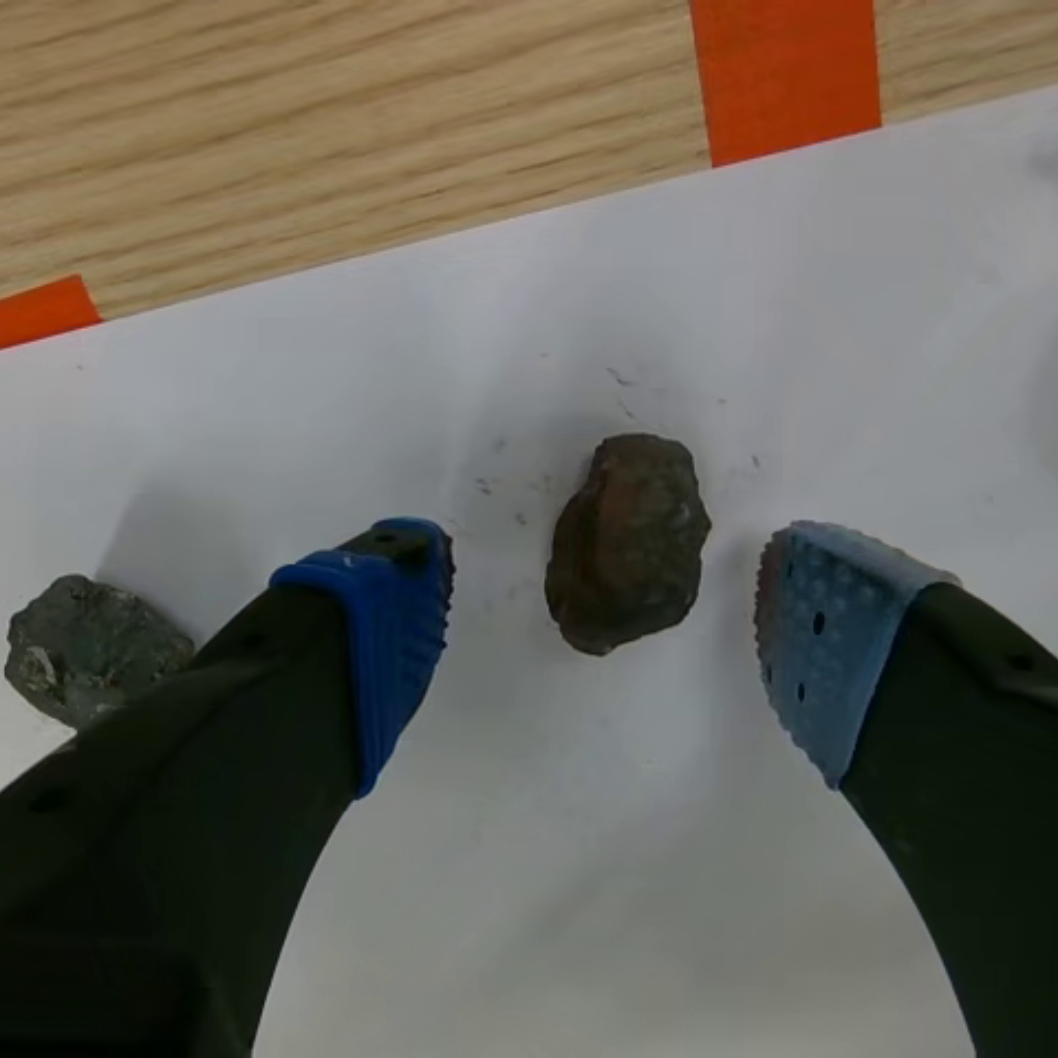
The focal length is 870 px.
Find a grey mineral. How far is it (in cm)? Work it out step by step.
Location: (91, 649)
Opposite edges: (34, 705), (141, 597)
Apparent span = √((141 - 34)² + (705 - 597)²) = 152 px
Actual span ≈ 2.0 cm
Depth = focal length · actual span / apparent span = 870 · 2.0 / 152 = 11.4 cm
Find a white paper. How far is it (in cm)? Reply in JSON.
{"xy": [677, 880], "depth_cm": 15.1}
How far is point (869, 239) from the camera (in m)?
0.11
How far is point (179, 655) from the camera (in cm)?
12.8
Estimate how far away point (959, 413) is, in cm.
11.7
